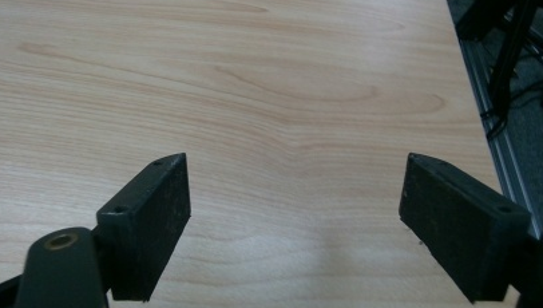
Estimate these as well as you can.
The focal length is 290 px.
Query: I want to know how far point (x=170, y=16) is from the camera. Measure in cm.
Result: 19.4 cm
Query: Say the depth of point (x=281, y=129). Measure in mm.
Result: 162 mm
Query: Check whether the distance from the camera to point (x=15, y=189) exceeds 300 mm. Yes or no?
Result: no
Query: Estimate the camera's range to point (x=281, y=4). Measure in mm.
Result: 208 mm
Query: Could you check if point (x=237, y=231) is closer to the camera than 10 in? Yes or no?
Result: yes
